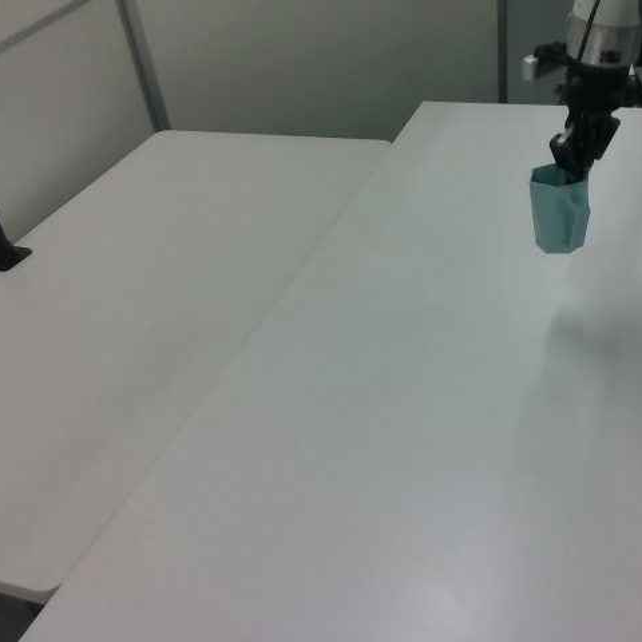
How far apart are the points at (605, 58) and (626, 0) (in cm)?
6.7
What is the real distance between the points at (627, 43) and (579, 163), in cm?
17.0
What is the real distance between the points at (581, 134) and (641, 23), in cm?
14.9
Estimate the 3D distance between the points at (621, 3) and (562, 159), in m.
0.212
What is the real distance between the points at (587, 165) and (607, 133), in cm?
4.9
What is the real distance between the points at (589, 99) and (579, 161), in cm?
9.3
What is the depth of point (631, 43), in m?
0.963
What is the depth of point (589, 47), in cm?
96.9
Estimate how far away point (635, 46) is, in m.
0.971
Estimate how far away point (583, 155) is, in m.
1.069
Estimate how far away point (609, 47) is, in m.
0.960
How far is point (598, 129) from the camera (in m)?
1.063
